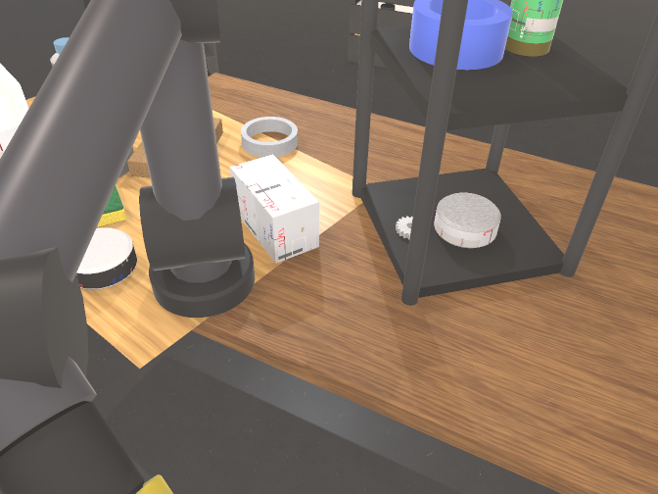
Q1. Compare point x=12, y=282 with the can at x=107, y=260: which one is closer to the camera?
A) the can at x=107, y=260
B) point x=12, y=282
A1. B

Q2. How far back from the lens is the box at x=276, y=208?
A) 71.3 cm
B) 39.0 cm
C) 130.4 cm
D) 21.3 cm
A2. A

Q3. At what distance from the camera does point x=212, y=35 appear?
A) 50.5 cm
B) 239.4 cm
C) 110.0 cm
A3. A

Q4. depth of point x=201, y=275
A) 125.4 cm
B) 66.4 cm
A4. B

